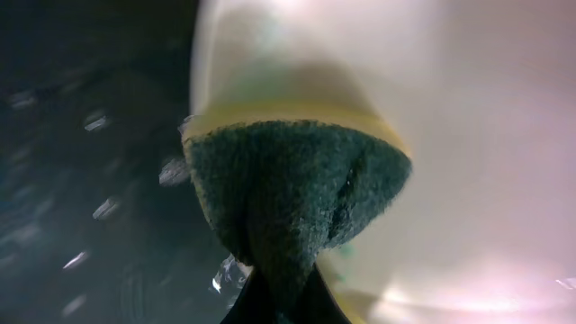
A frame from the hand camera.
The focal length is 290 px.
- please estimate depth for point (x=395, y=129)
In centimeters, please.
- 8.9cm.
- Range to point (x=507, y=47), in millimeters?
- I'd say 80mm.
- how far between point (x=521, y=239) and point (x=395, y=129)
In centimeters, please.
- Straight line: 5.5cm.
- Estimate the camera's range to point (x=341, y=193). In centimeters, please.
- I'd estimate 8.5cm.
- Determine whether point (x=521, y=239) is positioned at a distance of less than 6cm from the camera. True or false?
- False
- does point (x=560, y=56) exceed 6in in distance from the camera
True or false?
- False
